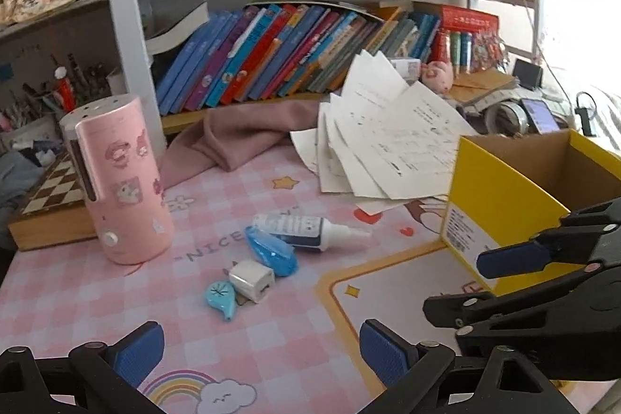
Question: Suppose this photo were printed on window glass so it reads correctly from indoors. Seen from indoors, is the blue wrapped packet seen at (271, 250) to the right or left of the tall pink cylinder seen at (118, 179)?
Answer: right

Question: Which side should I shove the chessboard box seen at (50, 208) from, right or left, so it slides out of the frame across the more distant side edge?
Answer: left

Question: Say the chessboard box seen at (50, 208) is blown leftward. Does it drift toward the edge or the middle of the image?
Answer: the edge

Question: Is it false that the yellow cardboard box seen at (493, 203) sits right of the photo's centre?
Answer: no

